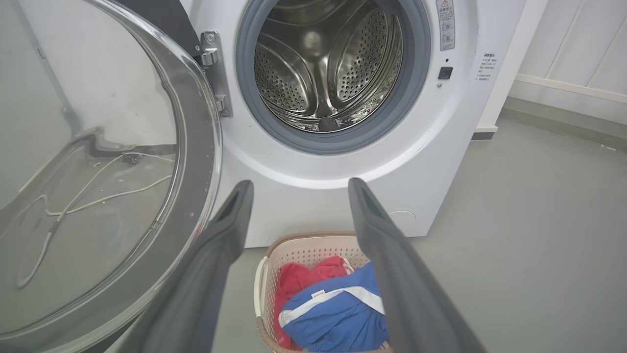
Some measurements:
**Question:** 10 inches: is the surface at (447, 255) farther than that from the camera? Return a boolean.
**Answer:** true

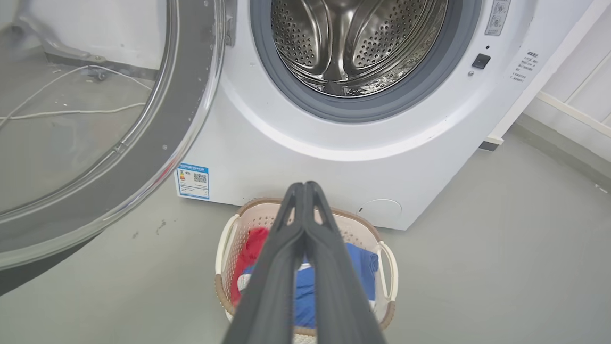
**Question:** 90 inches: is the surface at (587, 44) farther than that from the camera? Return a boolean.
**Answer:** false

